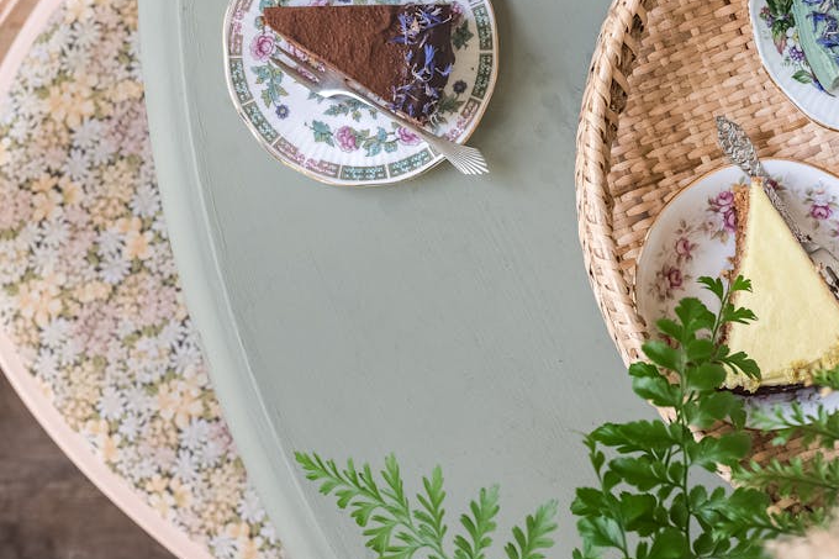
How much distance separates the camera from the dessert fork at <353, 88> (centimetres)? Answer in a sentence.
The dessert fork at <353, 88> lies at roughly 93.2 cm from the camera.
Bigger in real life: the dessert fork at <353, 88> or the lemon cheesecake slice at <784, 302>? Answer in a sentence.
Going by longest dimension, the larger of the dessert fork at <353, 88> and the lemon cheesecake slice at <784, 302> is the dessert fork.
